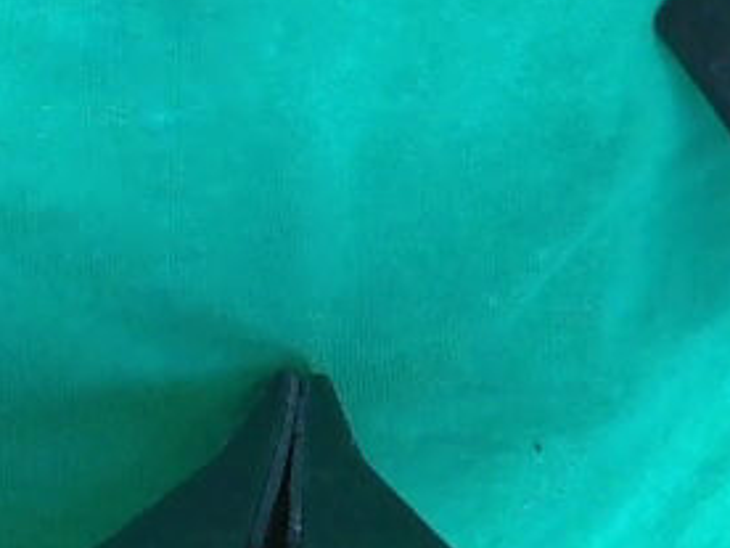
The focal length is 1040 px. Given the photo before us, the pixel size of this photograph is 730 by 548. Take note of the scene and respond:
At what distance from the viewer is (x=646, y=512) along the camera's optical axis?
0.20 m

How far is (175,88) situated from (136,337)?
0.03 meters

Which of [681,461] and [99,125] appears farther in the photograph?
[681,461]

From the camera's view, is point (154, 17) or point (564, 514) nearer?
point (154, 17)

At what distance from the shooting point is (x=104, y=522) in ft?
0.45

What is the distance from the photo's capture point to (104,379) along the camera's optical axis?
0.419ft

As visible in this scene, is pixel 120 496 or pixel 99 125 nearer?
pixel 99 125

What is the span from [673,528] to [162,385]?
0.406 feet

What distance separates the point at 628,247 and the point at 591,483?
0.05 meters

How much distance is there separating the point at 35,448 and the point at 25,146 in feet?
0.12

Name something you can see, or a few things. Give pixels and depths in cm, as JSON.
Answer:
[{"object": "green cloth", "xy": [279, 19], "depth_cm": 12.4}]

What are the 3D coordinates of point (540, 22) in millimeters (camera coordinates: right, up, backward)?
(24, 35, -144)

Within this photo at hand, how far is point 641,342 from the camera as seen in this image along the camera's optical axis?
0.18 meters

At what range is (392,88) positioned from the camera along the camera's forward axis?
137mm

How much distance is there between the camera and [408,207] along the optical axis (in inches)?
5.70

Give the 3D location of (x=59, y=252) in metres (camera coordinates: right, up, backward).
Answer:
(-0.035, 0.002, -0.119)

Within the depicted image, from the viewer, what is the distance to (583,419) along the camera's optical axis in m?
0.18

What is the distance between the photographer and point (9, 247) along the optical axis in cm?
11.5
